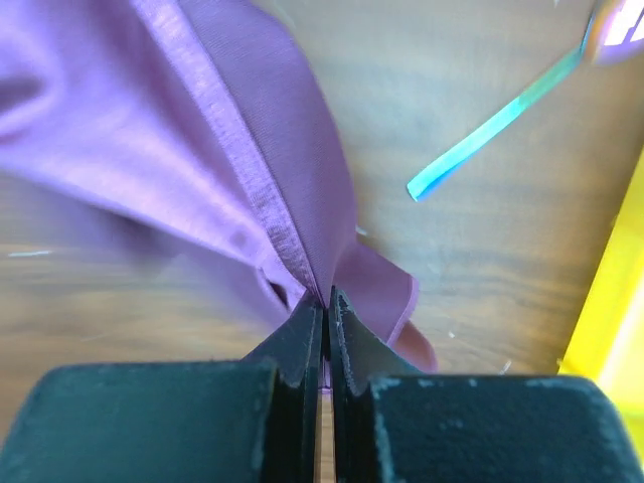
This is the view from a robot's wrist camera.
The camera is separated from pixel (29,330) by 34.9 centimeters.
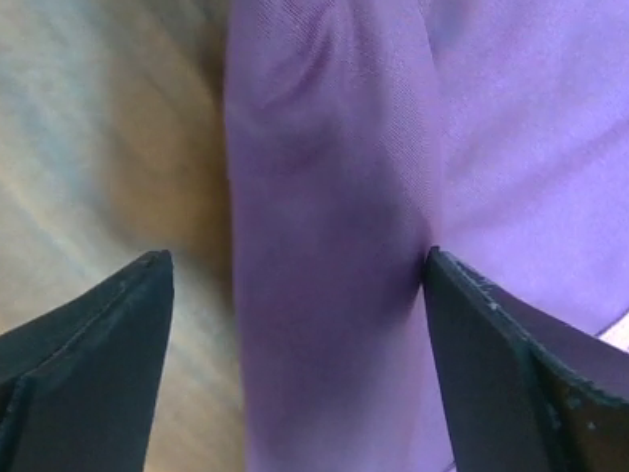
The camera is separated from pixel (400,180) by 15.4 centimeters.
